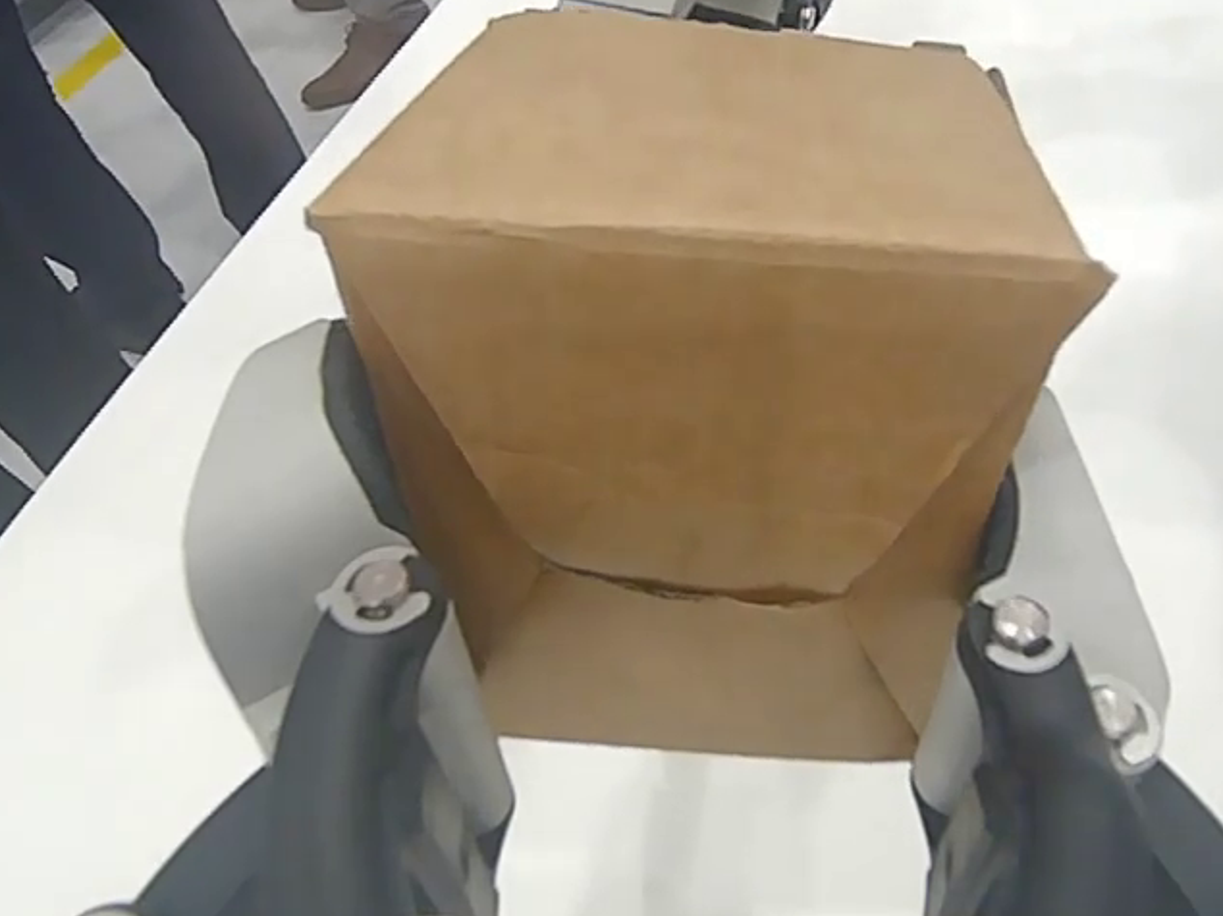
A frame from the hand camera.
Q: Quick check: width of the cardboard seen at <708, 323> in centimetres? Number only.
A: 7.0
